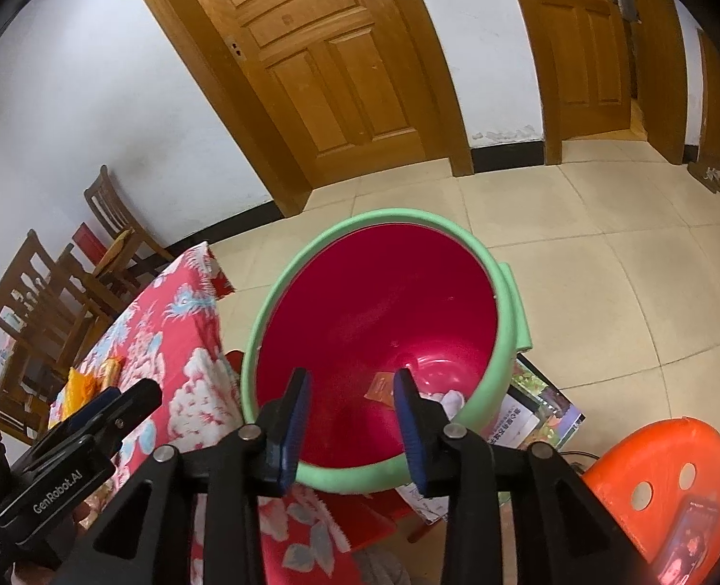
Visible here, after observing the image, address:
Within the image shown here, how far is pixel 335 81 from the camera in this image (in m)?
1.101

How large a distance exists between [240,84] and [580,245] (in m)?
1.563

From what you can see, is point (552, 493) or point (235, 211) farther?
point (235, 211)

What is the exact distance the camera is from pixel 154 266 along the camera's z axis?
6.228 feet

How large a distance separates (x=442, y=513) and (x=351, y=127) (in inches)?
58.56

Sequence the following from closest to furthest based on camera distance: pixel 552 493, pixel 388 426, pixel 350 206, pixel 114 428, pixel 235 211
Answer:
pixel 552 493
pixel 114 428
pixel 388 426
pixel 350 206
pixel 235 211

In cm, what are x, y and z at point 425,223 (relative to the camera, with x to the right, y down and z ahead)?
(5.9, -6.2, 25.7)

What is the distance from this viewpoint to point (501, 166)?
1.116 m

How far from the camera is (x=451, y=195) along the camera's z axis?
1.144m

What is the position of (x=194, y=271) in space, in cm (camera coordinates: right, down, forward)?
(-23.6, -3.2, 37.4)

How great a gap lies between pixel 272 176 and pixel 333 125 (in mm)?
393

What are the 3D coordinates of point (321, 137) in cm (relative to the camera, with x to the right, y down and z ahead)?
(-19.3, -78.9, 134.7)

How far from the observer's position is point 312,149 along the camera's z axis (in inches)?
55.33

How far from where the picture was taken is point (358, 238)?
1.003 ft

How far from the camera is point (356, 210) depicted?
131.4cm

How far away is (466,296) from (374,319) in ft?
0.435

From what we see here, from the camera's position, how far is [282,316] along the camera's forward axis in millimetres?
312

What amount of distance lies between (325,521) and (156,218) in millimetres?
2034

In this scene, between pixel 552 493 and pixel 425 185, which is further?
pixel 425 185

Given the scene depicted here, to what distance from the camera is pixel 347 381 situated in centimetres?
39.8

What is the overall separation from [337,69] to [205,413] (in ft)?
4.584

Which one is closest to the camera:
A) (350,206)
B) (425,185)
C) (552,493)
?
(552,493)
